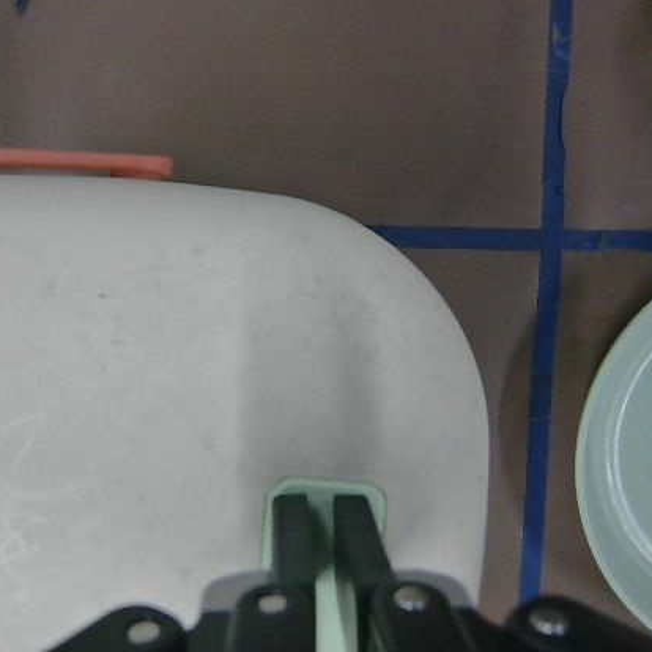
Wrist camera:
<question>How far should the fingers shift up or down, in the wrist frame, to be in line with the button seen at (325, 495)? Reply in plain English.</question>
<answer>Viewed through the wrist-mounted camera, the button seen at (325, 495) is displaced vertically from the gripper's boresight by 0.4 inches up.</answer>
